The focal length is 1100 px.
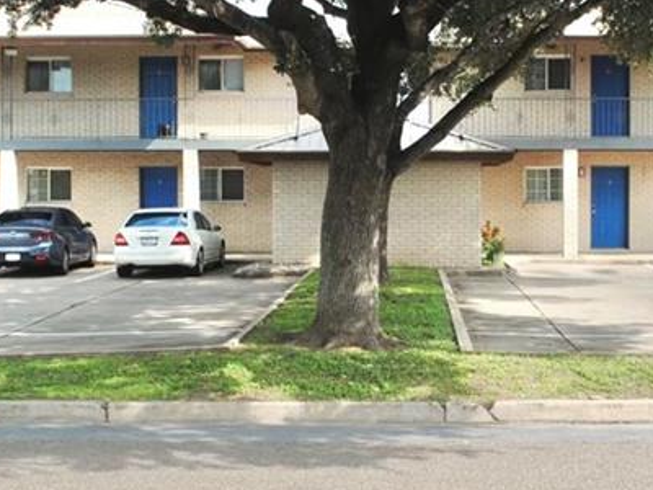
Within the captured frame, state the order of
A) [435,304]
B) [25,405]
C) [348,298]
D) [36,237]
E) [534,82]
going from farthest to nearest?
[534,82] → [36,237] → [435,304] → [348,298] → [25,405]

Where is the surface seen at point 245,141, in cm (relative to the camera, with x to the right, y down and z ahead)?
(-209, -271, 2892)

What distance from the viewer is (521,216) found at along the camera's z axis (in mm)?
29717

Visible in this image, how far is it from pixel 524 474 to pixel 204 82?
80.2 feet

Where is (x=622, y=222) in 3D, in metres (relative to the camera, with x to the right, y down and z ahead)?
(8.13, -0.61, 29.72)

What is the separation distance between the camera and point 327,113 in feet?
39.8

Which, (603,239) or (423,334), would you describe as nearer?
(423,334)

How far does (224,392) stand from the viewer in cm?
976

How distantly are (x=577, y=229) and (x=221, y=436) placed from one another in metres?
21.1

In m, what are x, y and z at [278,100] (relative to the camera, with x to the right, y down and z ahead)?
(-1.27, -3.89, 29.73)

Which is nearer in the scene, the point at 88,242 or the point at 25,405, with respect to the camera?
the point at 25,405

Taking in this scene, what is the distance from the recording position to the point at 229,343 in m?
12.7

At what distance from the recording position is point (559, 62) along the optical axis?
2945 cm

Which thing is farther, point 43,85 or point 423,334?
point 43,85

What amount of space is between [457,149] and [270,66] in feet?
23.7

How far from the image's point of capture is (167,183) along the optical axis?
31.2 metres

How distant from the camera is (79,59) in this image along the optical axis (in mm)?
30756

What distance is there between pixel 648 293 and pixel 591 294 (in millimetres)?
1101

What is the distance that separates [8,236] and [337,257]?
14.5 meters

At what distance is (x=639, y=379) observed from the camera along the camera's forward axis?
9895 mm

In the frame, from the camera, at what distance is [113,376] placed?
1046 cm

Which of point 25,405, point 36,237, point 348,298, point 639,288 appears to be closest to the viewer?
point 25,405

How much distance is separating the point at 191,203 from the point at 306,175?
394 cm
